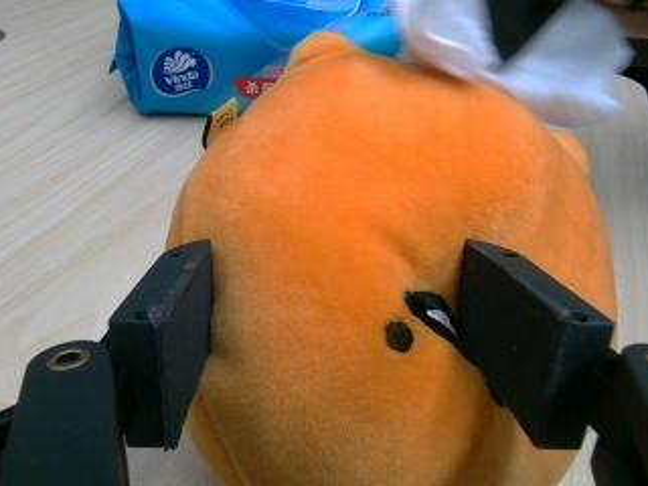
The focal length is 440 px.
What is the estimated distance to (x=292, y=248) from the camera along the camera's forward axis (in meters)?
0.089

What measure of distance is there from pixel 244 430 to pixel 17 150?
0.237m

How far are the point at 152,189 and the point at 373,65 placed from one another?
0.512ft

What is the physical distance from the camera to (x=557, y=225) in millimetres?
99

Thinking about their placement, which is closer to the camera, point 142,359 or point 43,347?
point 142,359

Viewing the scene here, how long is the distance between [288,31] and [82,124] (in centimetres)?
13.8

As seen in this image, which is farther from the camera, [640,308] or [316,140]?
[640,308]

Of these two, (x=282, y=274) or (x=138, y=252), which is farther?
(x=138, y=252)

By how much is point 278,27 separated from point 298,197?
0.197 m

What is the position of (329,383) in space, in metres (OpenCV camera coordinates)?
(0.001, 0.026, 0.082)

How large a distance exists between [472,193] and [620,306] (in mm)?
153

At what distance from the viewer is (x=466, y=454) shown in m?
0.085

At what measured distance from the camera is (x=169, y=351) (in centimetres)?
6.5

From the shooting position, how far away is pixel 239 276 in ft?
0.293

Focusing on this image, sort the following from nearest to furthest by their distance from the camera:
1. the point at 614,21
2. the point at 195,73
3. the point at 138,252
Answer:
1. the point at 614,21
2. the point at 138,252
3. the point at 195,73

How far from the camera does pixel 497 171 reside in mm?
97

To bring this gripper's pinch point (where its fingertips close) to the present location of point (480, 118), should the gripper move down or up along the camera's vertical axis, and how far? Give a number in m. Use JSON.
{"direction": "up", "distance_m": 0.036}

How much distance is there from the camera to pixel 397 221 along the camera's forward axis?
0.302 ft

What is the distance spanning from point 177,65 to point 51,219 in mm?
113

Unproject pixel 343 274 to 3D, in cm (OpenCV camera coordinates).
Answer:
(0.4, 0.6, 8.7)

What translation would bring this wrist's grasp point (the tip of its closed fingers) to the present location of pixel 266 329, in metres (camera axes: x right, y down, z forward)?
(-0.014, 0.009, -0.029)

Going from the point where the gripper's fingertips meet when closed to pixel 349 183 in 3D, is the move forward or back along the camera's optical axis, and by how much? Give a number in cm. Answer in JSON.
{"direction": "back", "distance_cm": 2.1}

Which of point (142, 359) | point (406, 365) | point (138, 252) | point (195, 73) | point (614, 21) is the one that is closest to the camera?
point (142, 359)

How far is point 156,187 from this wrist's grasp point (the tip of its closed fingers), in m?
0.150

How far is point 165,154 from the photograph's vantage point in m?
0.248

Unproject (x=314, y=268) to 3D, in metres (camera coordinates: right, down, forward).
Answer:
(-0.002, 0.005, 0.087)

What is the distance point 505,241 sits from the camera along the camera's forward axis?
3.73 inches
